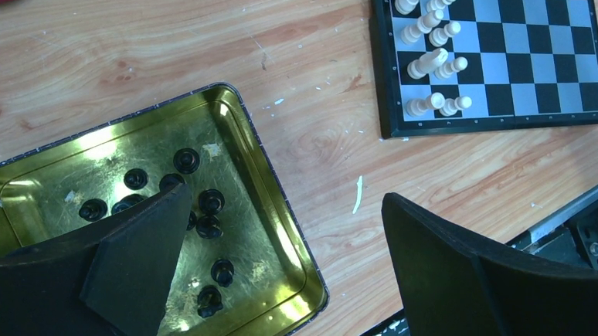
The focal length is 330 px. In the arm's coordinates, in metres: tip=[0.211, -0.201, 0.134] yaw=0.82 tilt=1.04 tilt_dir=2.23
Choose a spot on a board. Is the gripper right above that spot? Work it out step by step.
Board: at (531, 81)
Spot straight below the gripper: (247, 198)
Gap right in the picture ≈ 0.287 m
Gap up in the picture ≈ 0.124 m
Picture right, in the arm's axes = (cos(yaw), sin(yaw)) = (cos(0.82), sin(0.82)) = (0.682, 0.731)
Picture up, in the arm's axes = (-sin(yaw), cos(yaw)) = (-0.731, 0.682)
Move = gap right × picture right + gap up × picture up = 0.287 × (0.682, 0.731) + 0.124 × (-0.731, 0.682) = (0.105, 0.294) m
New position = tip + move = (0.211, -0.201) + (0.105, 0.294) = (0.316, 0.093) m
Length of the move = √(0.105² + 0.294²) = 0.312 m
Lined up (within 0.02 m)? 0.312 ≥ 0.02, so no
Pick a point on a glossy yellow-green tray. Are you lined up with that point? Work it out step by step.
Glossy yellow-green tray: at (22, 197)
Spot straight below the gripper: (247, 198)
Gap right in the picture ≈ -0.154 m
Gap up in the picture ≈ -0.002 m
Picture right, in the arm's axes = (cos(yaw), sin(yaw)) = (cos(0.82), sin(0.82)) = (0.682, 0.731)
Picture up, in the arm's axes = (-sin(yaw), cos(yaw)) = (-0.731, 0.682)
Move = gap right × picture right + gap up × picture up = -0.154 × (0.682, 0.731) + (-0.002) × (-0.731, 0.682) = (-0.104, -0.114) m
New position = tip + move = (0.211, -0.201) + (-0.104, -0.114) = (0.107, -0.315) m
Length of the move = √((-0.104)² + (-0.114)²) = 0.154 m
Lined up (within 0.02 m)? 0.154 ≥ 0.02, so no
